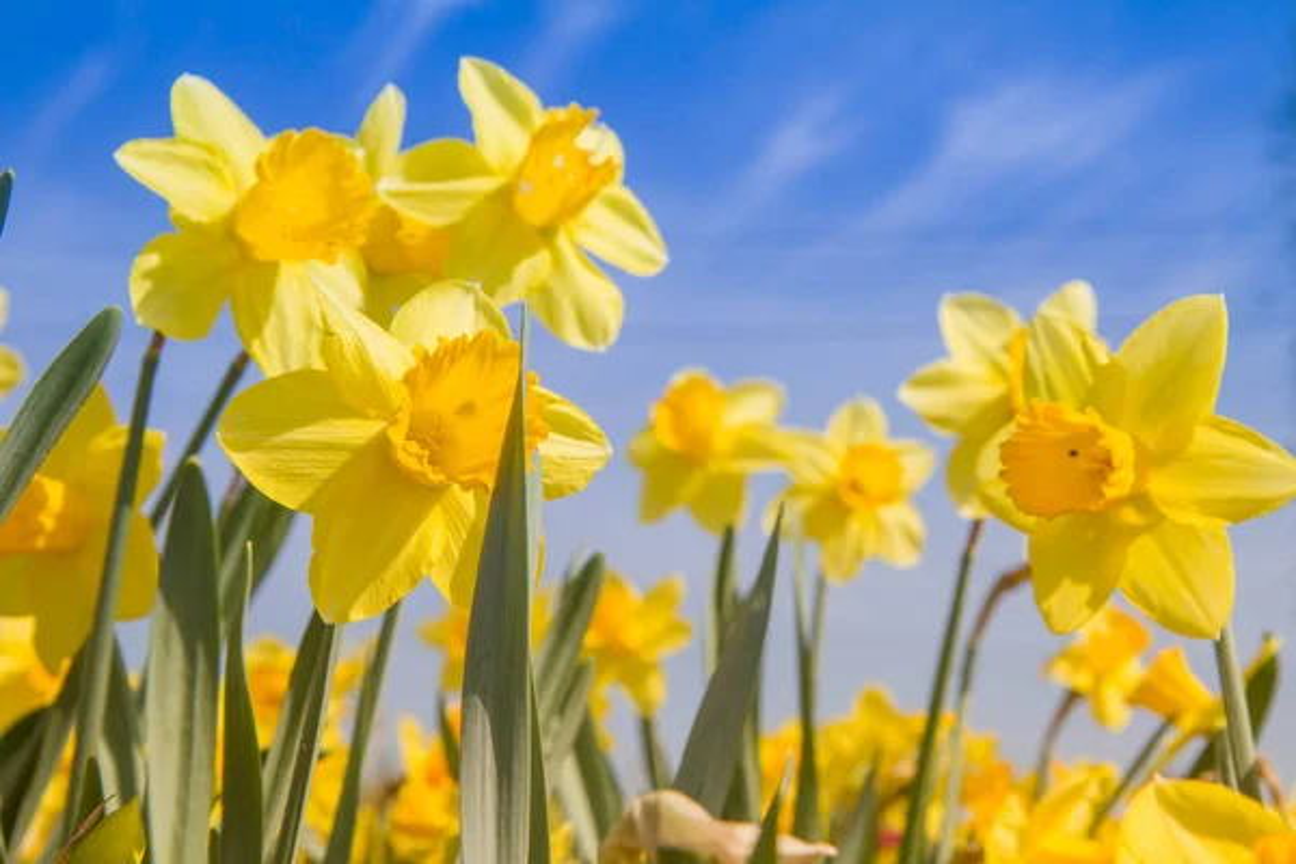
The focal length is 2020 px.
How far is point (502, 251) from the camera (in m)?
0.642
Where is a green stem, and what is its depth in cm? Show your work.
Pixel: (106, 592)
Endpoints: (68, 834), (154, 333)
Span in pixels = sqrt((154 - 68)^2 + (834 - 333)^2) = 508 px
Real span ≈ 13.7 cm
Distance = focal length * real span / span in pixels = 2020 * 13.7 / 508 = 54.5 cm
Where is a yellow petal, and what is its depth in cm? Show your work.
Pixel: (374, 536)
Endpoints: (333, 623), (402, 476)
Span in pixels = sqrt((402 - 333)^2 + (623 - 476)^2) = 162 px
Real span ≈ 4.0 cm
Distance = focal length * real span / span in pixels = 2020 * 4.0 / 162 = 49.9 cm
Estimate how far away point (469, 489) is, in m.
0.501
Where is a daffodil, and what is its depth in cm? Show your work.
Pixel: (400, 448)
Endpoints: (292, 508), (530, 374)
Span in pixels = sqrt((530 - 292)^2 + (508 - 374)^2) = 273 px
Real span ≈ 6.8 cm
Distance = focal length * real span / span in pixels = 2020 * 6.8 / 273 = 50.3 cm
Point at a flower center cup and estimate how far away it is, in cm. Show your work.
Pixel: (461, 411)
Endpoints: (415, 480), (508, 340)
Span in pixels = sqrt((508 - 415)^2 + (480 - 340)^2) = 168 px
Real span ≈ 4.2 cm
Distance = focal length * real span / span in pixels = 2020 * 4.2 / 168 = 50.5 cm
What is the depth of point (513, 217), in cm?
65.3
